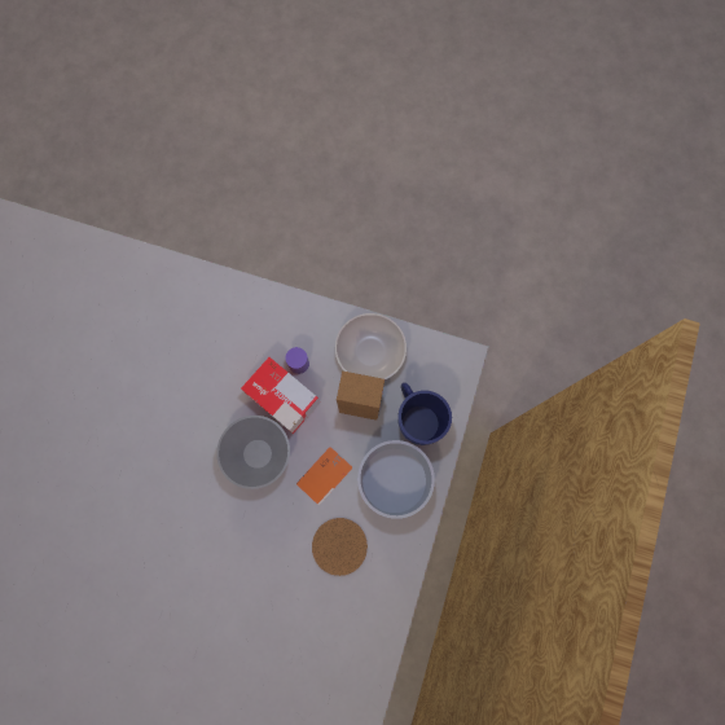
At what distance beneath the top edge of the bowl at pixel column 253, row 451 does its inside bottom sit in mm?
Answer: 43
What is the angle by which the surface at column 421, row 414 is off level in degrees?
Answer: 1
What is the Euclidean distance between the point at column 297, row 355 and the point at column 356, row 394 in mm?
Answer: 162
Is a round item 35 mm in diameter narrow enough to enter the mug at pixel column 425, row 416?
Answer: yes
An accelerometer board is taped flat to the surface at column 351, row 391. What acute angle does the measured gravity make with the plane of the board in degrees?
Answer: 90
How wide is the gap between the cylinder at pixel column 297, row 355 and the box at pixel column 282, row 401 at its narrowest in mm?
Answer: 10
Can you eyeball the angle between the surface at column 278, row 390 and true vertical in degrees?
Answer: 90
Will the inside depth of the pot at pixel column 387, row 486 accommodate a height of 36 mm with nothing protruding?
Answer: yes
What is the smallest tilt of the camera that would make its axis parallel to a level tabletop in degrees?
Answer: 77
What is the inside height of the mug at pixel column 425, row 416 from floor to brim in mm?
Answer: 83
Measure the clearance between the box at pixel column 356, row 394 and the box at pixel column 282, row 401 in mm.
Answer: 36
